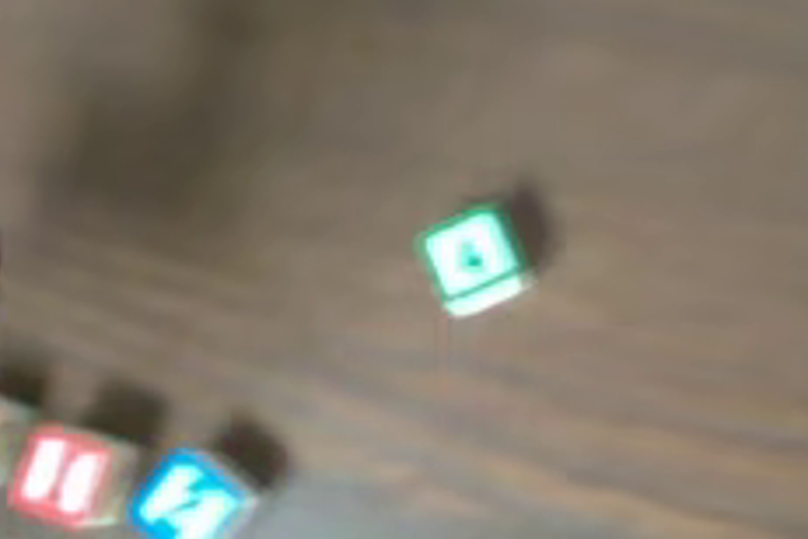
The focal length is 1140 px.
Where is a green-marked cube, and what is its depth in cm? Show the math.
Pixel: (477, 260)
Endpoints: (459, 217), (493, 302)
Span in the image = √((493 − 459)² + (302 − 217)²) = 92 px
Real span ≈ 3.3 cm
Depth = focal length × real span / span in the image = 1140 × 3.3 / 92 = 40.9 cm
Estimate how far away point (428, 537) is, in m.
0.429
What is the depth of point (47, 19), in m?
0.478
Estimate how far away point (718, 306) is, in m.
0.438
